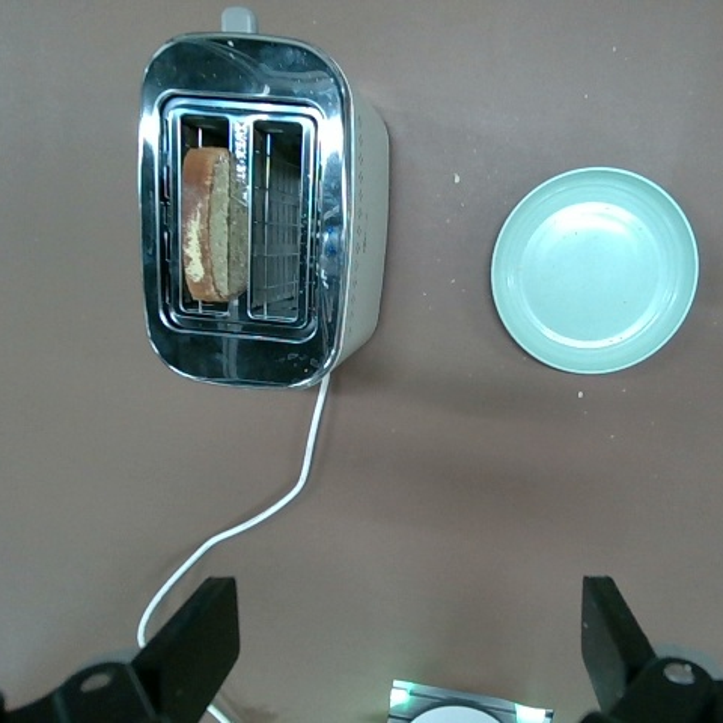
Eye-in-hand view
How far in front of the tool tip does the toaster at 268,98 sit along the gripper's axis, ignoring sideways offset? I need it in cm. 24.9 centimetres
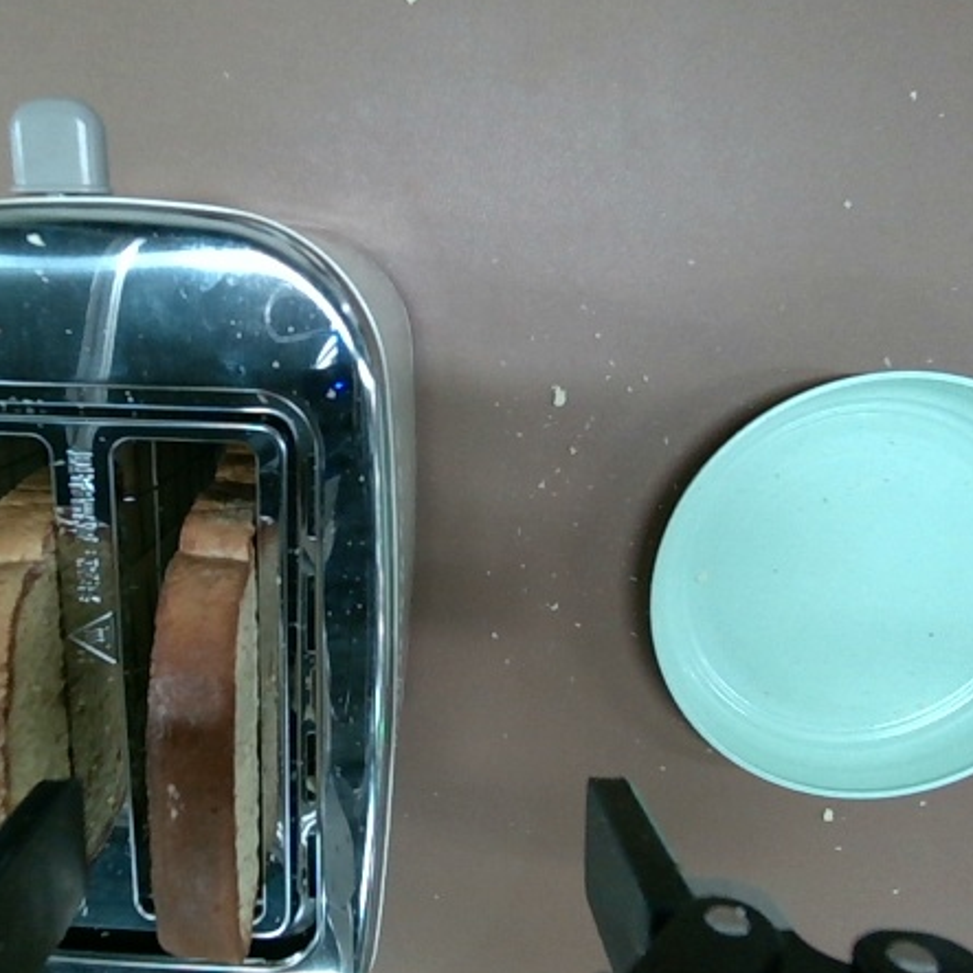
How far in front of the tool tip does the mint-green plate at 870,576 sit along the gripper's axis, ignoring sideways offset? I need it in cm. 22.2 centimetres
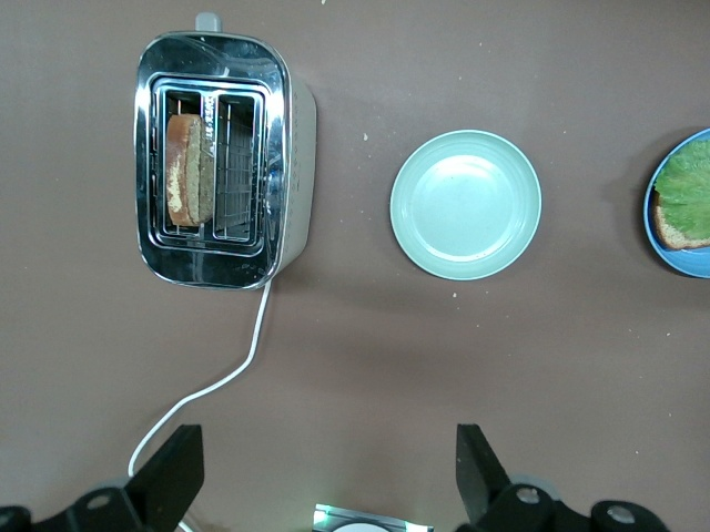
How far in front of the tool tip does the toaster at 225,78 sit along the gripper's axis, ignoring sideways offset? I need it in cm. 25.4 centimetres
